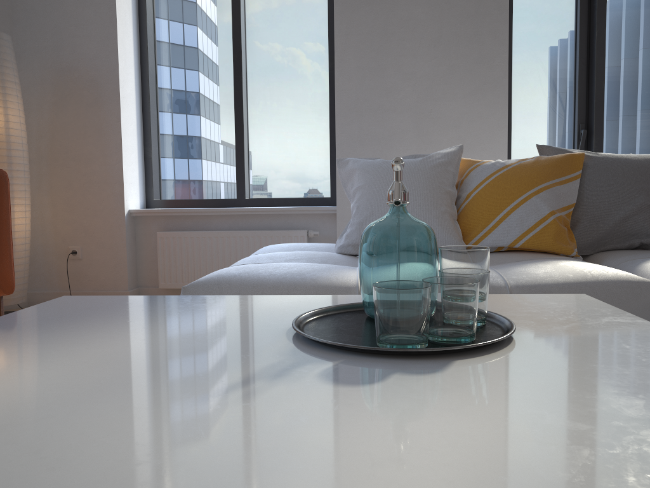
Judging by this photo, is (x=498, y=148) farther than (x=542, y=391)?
Yes

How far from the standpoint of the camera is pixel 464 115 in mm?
3276

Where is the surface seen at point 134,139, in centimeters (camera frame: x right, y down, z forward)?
(-122, -67, 361)

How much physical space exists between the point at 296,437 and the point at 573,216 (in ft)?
6.43

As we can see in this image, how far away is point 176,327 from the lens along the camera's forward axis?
89 cm

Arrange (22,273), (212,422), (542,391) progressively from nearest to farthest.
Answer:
1. (212,422)
2. (542,391)
3. (22,273)

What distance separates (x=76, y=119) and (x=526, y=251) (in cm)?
274

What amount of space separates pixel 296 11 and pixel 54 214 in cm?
203

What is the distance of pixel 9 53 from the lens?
2998mm

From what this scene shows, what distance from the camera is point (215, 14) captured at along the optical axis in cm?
378

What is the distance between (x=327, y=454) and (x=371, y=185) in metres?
1.85

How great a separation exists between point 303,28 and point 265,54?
0.99ft

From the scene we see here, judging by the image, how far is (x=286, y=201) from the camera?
147 inches

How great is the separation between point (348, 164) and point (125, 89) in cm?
181

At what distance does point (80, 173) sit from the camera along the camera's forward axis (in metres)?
3.45

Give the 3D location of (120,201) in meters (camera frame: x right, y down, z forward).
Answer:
(-1.26, -0.26, 3.45)

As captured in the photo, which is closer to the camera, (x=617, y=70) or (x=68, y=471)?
(x=68, y=471)

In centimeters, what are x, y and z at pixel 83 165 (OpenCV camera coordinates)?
(-148, -48, 345)

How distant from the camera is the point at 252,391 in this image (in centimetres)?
58

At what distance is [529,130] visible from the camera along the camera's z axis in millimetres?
3708

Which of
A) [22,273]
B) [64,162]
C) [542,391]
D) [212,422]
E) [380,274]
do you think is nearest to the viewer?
[212,422]

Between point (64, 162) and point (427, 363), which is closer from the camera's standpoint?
point (427, 363)

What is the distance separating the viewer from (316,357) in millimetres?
707
